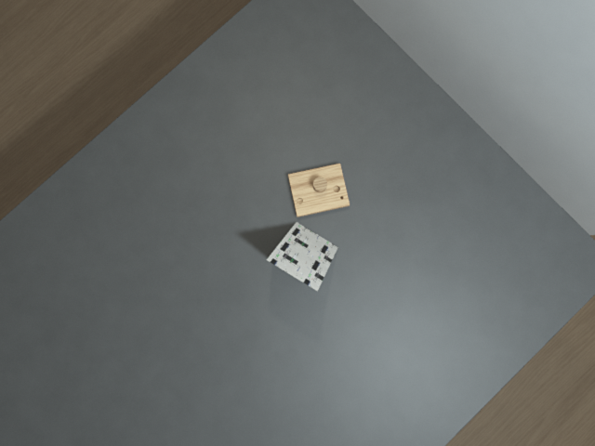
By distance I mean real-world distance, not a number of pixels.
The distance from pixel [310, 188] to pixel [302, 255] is 17.4cm.
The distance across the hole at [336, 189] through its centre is 1.5cm.
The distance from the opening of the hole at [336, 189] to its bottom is 1.2cm.
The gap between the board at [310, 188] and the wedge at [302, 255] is 1.1cm.
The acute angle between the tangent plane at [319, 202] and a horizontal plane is 0 deg.
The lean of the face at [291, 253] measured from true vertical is 30 deg.
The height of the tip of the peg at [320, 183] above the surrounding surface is 2.6cm.
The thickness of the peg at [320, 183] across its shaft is 3.0cm.
